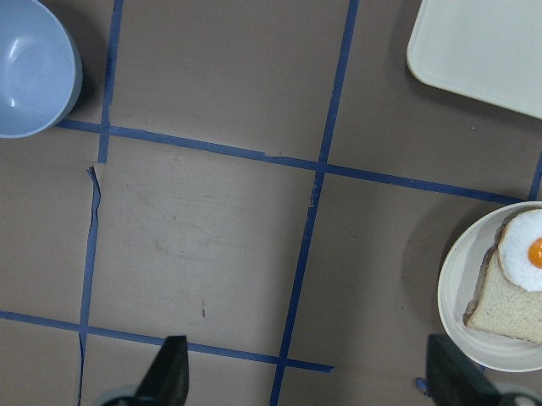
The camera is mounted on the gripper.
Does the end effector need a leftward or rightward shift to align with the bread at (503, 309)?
right
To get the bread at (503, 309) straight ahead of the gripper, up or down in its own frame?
down
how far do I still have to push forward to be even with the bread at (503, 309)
around 278 millimetres
